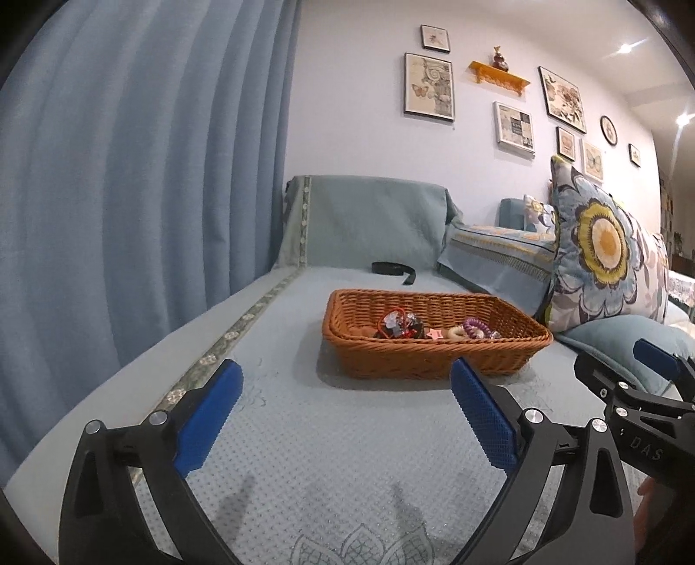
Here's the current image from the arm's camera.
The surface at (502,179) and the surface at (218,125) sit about 151 centimeters from each other.
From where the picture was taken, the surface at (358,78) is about 120 centimeters away.
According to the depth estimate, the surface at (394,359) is 27 centimeters from the camera.
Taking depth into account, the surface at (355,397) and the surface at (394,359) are 6 centimeters apart.
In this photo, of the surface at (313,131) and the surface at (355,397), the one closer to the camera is the surface at (355,397).
